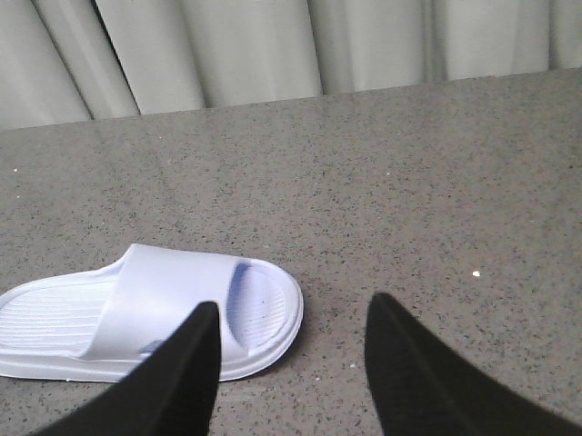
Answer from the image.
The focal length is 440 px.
What is the depth value of pixel 2,44? Round it.
Roughly 0.59 m

Depth-wise, which is further back, pixel 461,201 or pixel 423,421?
Pixel 461,201

Is pixel 493,193 nearer the camera than pixel 396,31 is? (Y/N)
Y

Can you tell how far pixel 335,273 is from the camera? Round it.
Roughly 0.35 m

Find the depth of pixel 185,411. Round it.
Roughly 0.08 m

From pixel 423,421, how far is pixel 185,411? Round it.
Roughly 0.04 m

